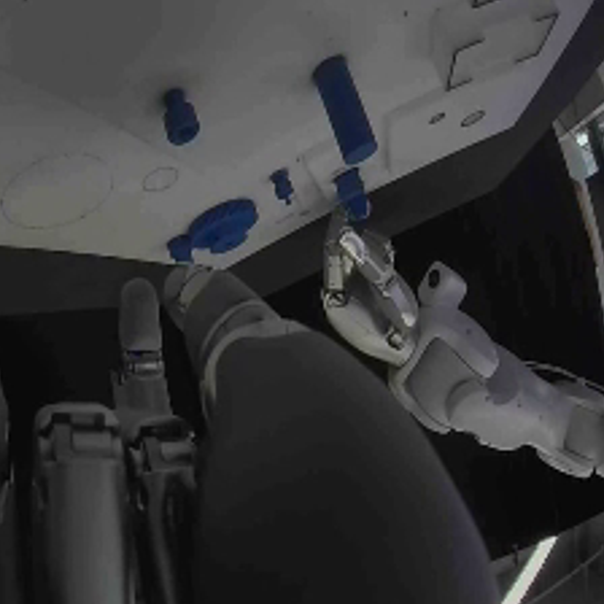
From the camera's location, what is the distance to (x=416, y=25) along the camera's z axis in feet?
0.57

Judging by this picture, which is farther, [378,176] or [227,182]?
[378,176]

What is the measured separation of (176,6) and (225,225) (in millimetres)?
195

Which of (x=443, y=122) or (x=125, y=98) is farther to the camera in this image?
(x=443, y=122)

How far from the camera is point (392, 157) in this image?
1.061ft

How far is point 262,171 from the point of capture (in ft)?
0.87

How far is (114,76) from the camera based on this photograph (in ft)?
0.35

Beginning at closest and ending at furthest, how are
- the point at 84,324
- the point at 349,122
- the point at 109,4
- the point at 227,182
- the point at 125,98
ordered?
the point at 109,4
the point at 125,98
the point at 349,122
the point at 227,182
the point at 84,324

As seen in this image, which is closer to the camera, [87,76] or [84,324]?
[87,76]

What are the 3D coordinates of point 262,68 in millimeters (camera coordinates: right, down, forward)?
(-13, -78, 142)

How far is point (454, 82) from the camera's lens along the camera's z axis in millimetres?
198

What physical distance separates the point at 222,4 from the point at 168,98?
0.04 meters

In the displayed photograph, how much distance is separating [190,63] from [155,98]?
1.9cm

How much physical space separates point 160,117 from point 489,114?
0.29 meters

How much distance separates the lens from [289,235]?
18.20 inches

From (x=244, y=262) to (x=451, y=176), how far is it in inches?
12.18

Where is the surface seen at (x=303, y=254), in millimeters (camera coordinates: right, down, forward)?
(3, -62, 599)

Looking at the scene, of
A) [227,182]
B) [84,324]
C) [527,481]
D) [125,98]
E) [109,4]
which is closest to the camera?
[109,4]

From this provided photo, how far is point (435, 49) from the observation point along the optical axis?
0.19m

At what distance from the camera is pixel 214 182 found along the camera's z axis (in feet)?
0.80

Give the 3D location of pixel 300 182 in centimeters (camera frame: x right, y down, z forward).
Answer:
(0.1, -8.2, 30.9)

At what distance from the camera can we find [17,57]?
7.6cm

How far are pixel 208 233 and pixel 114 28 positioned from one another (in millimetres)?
199
